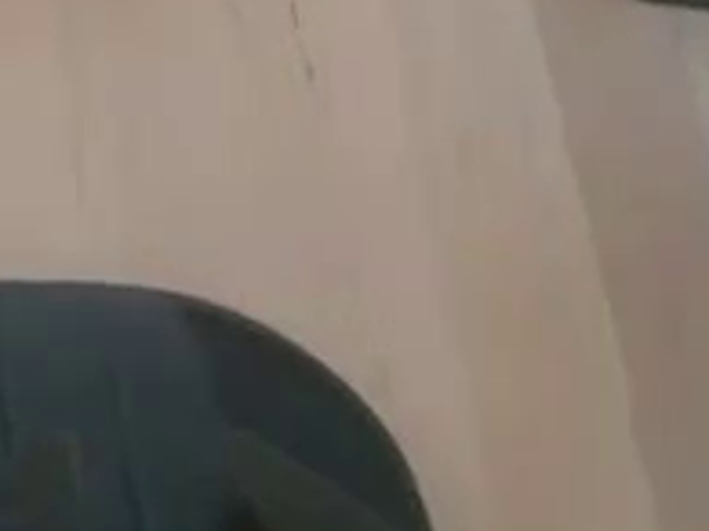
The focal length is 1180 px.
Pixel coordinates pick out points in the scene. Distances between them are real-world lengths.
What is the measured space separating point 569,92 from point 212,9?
0.343ft

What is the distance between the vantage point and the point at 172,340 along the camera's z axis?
223 millimetres

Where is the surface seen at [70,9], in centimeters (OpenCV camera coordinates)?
(-6.9, -6.4, 28.6)

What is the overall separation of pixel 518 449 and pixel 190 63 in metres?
0.125

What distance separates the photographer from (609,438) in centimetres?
32.2

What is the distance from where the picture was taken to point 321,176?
0.306 m

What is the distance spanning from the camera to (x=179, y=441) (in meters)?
0.213

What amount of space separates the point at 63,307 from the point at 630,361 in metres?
0.172

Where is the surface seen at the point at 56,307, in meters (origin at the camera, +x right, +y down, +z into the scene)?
(-0.054, 0.007, 0.209)

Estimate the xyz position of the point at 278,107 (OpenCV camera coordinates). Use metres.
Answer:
(-0.020, -0.040, 0.306)

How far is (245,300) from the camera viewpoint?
285mm

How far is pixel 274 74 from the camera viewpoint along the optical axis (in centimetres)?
30.9

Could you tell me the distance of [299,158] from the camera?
1.000 ft

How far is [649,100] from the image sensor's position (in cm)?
36.4

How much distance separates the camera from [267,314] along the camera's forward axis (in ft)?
0.939
